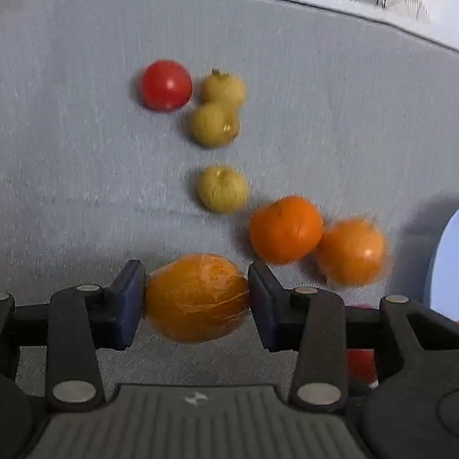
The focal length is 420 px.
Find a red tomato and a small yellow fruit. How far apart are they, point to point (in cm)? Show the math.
Red tomato: pixel (165, 84), depth ≈ 24.0 cm
Small yellow fruit: pixel (221, 87), depth ≈ 25.0 cm
Gap across the image ≈ 3.3 cm
Depth gap = 25.0 − 24.0 = 1.0 cm
Distance = √(gap across the image² + depth gap²) = √(3.3² + 1.0²) = 3.4 cm
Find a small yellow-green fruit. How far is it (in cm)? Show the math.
Position in the image: (224, 191)
Opposite edges: (197, 189), (249, 189)
Span in the image = 249 − 197 = 52 px
True span ≈ 2.8 cm
Distance = focal length × true span ÷ span in the image = 420 × 2.8 ÷ 52 = 22.6 cm
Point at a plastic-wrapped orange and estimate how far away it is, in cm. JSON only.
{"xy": [196, 299], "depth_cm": 13.0}
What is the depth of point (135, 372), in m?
0.178
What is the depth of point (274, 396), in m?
0.060
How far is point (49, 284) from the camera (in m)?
0.189
